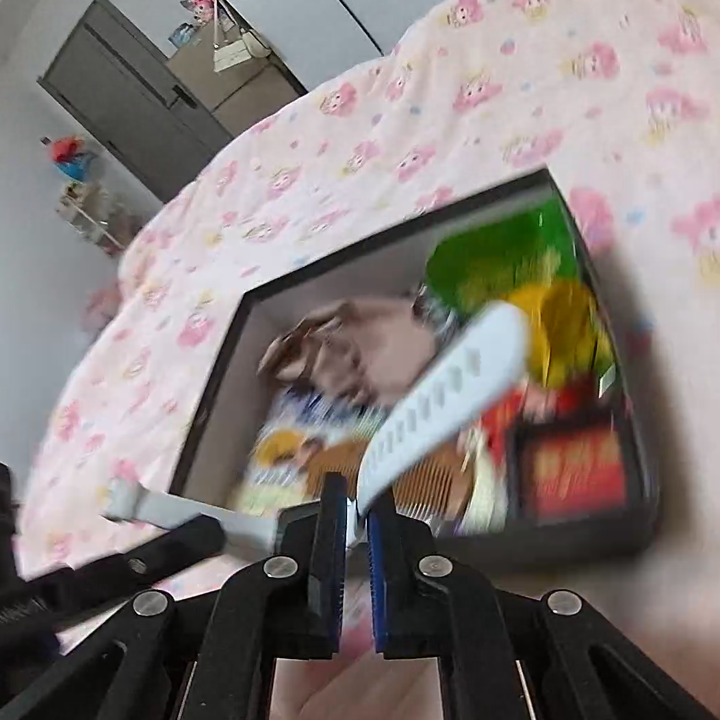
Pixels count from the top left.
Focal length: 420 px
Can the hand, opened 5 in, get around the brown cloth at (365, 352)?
Yep
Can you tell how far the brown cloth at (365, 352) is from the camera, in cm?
30.1 cm
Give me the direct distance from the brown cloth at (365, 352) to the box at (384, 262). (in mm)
79 mm
